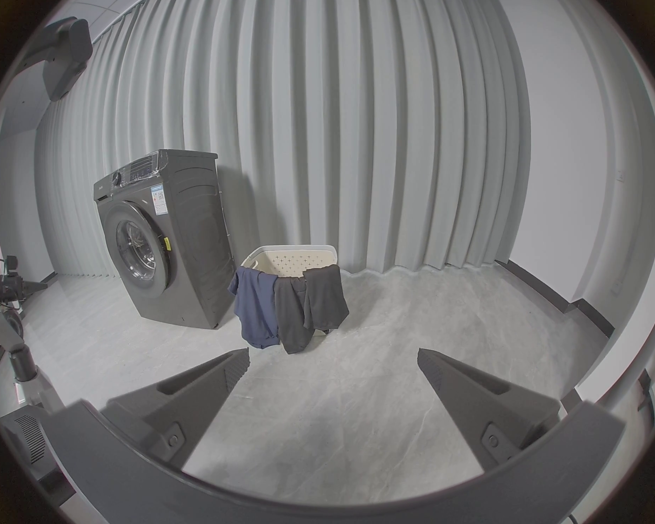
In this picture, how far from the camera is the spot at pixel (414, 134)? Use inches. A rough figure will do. 36 in.
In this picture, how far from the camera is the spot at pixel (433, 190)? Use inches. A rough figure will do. 40 in.
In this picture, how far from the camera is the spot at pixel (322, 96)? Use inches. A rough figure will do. 30 in.
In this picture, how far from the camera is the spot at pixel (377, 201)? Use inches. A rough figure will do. 43 in.
